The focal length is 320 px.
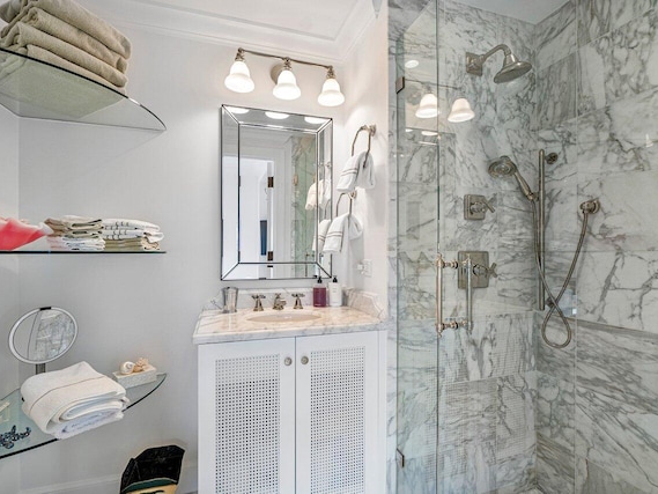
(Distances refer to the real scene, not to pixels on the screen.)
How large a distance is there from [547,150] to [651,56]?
0.47m

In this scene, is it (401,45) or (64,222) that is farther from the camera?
(401,45)

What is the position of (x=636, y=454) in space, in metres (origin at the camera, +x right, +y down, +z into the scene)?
(1.29, 0.87, 1.38)

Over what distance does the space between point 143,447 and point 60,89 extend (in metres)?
1.84

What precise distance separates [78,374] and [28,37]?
1299 mm

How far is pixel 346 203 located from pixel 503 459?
1640 mm

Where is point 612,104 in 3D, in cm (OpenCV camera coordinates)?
(126, -64, 147)

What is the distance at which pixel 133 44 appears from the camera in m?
1.79

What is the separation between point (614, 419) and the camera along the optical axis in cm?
146

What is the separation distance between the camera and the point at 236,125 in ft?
6.49

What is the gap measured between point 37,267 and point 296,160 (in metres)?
1.56

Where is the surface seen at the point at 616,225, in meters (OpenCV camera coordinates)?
(1.28, -0.10, 1.47)

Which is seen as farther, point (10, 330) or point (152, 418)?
point (152, 418)

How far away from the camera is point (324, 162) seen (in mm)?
2199

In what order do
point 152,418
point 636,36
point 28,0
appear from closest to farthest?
1. point 28,0
2. point 636,36
3. point 152,418

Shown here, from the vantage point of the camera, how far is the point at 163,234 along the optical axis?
1.83m

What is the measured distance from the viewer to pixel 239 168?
6.49 ft

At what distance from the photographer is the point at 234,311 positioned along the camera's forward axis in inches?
73.7

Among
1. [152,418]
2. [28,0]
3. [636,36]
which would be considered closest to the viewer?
[28,0]

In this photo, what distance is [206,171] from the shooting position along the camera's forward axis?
1926mm

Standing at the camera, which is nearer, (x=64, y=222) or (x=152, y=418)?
(x=64, y=222)

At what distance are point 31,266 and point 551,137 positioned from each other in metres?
2.70

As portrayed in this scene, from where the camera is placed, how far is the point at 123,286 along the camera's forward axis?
1.75 metres
